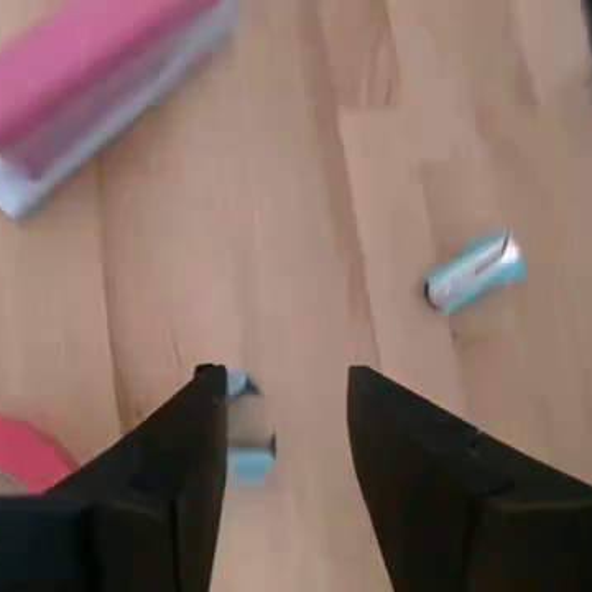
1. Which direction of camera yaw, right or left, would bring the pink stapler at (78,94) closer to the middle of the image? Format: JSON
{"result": "left"}
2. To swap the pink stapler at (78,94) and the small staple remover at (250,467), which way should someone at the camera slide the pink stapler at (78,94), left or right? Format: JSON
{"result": "right"}
